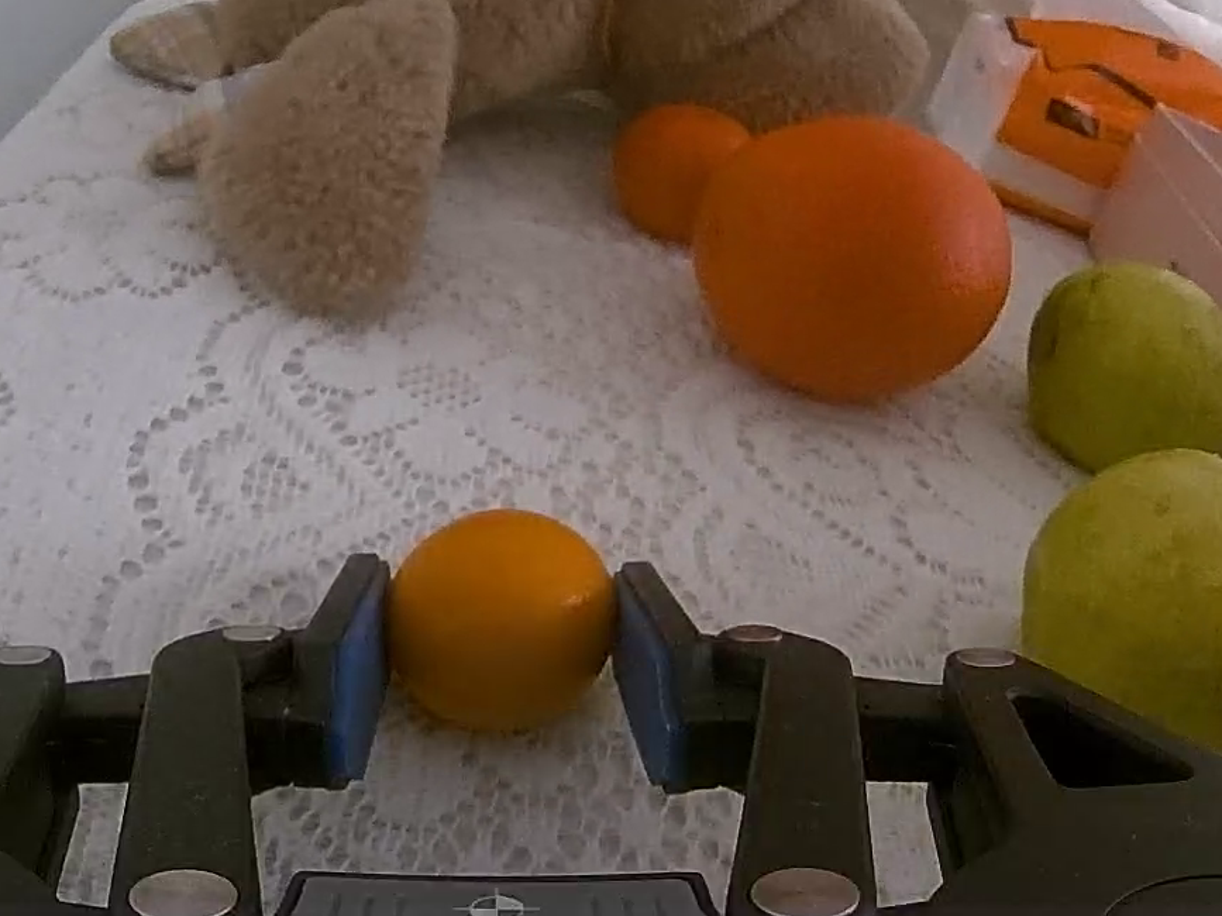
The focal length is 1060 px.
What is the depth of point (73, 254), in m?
0.228
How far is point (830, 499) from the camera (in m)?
0.218
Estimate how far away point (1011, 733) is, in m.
0.077
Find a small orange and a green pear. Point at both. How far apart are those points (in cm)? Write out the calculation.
Small orange: pixel (502, 617), depth: about 13.2 cm
Green pear: pixel (1176, 598), depth: about 13.7 cm
Difference across the image: about 10.6 cm
Depth difference = 13.7 - 13.2 = 0.5 cm
Straight-line distance = sqrt(difference across the image^2 + depth difference^2) = sqrt(10.6^2 + 0.5^2) = 10.6 cm
